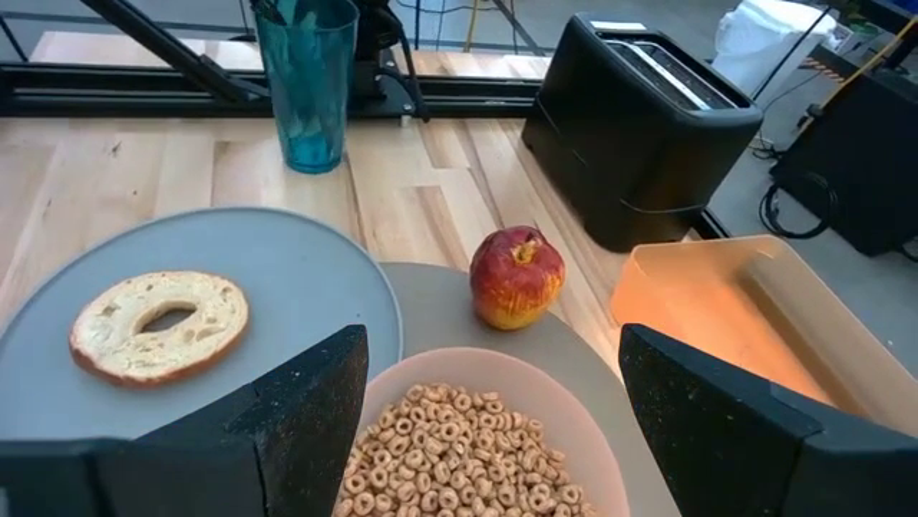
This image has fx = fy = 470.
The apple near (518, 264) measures 8.1 cm across.
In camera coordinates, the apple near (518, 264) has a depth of 35.2 cm.
